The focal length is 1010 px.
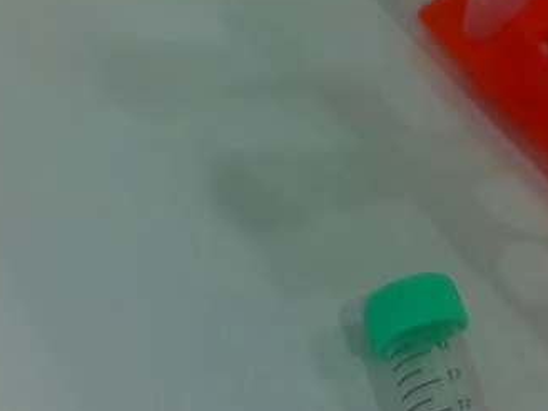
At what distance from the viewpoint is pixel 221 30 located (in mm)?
249

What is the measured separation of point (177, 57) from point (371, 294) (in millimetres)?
72

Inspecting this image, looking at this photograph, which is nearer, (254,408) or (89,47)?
(254,408)

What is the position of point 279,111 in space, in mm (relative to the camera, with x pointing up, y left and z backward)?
(22, -1, -242)

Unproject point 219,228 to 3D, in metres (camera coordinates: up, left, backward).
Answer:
(-0.005, 0.012, -0.221)

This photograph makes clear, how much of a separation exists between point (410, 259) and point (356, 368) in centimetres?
3.1

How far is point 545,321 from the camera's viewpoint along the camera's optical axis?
233 millimetres

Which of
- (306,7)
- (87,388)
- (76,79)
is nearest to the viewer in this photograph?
(87,388)

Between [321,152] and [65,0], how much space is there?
6.9 centimetres

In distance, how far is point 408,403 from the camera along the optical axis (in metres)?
0.21

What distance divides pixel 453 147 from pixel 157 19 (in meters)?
0.08

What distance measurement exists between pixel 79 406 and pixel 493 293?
0.10 metres

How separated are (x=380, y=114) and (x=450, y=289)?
58 millimetres

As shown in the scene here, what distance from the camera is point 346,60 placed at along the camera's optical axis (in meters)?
0.26

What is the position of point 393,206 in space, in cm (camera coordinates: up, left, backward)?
(0.0, -2.8, -23.7)

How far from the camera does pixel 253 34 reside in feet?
0.82

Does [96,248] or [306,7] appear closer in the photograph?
[96,248]

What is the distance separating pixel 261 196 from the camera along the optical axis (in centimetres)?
22.8

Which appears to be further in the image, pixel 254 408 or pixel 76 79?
pixel 76 79

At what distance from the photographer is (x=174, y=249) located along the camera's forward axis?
0.22m

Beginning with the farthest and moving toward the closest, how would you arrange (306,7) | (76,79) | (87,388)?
(306,7), (76,79), (87,388)

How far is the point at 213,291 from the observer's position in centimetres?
21.3

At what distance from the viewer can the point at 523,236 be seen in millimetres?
244
